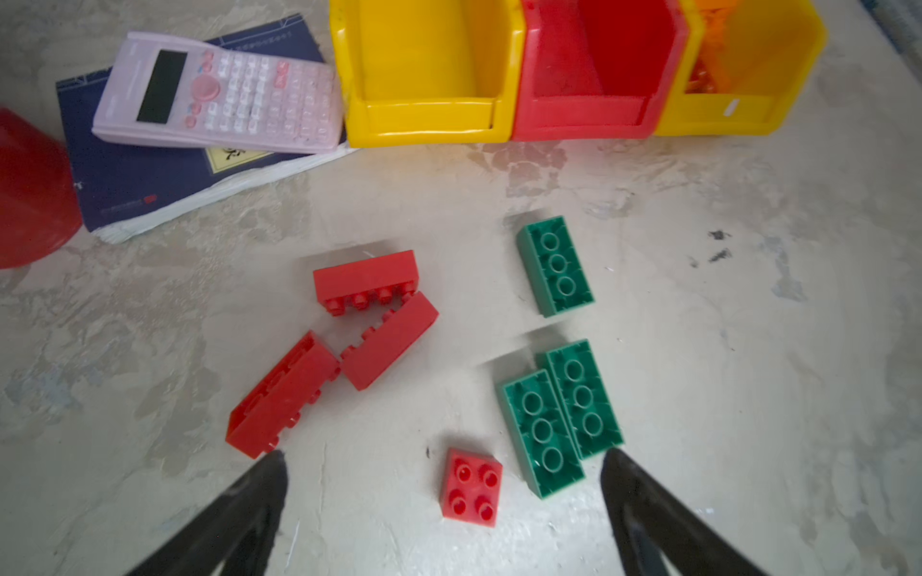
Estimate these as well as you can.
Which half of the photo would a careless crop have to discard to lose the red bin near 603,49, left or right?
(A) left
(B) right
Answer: B
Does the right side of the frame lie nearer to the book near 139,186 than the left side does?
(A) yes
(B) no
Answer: B
